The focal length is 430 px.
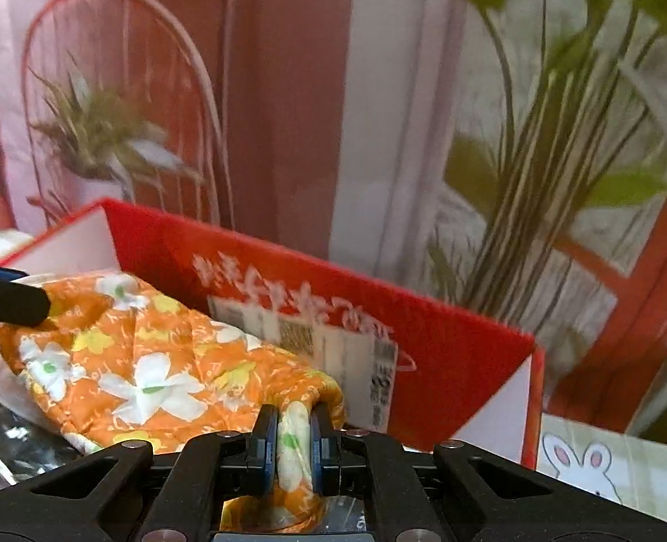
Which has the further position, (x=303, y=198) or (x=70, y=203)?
(x=70, y=203)

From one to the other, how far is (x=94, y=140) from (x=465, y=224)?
44.8cm

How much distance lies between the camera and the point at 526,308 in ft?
1.315

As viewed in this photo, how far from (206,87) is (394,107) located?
0.182 metres

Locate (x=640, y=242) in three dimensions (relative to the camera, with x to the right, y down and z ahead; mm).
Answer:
(268, -31, 307)

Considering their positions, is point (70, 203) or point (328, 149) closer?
point (328, 149)

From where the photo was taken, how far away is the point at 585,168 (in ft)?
1.010

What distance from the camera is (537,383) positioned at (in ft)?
0.628

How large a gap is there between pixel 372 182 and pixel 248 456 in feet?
1.101

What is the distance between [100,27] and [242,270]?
1.218 ft

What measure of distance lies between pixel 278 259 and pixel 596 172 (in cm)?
26.7

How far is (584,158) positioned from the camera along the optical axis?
304 mm

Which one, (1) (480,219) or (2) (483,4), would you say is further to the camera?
(1) (480,219)

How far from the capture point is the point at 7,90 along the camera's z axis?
1.738 ft

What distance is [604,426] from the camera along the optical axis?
1.311ft

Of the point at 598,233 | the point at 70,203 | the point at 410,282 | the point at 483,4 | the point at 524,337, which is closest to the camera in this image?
the point at 524,337

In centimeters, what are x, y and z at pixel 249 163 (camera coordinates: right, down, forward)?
(-8.2, -10.8, 41.7)

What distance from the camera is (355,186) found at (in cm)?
40.3

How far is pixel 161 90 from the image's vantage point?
40.1cm

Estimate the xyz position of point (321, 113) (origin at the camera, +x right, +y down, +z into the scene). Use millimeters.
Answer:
(-9, -141, 368)

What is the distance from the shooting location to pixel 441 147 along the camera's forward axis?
1.167 feet

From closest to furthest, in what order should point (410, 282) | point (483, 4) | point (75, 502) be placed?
point (75, 502) < point (483, 4) < point (410, 282)

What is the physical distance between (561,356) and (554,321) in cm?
4.3
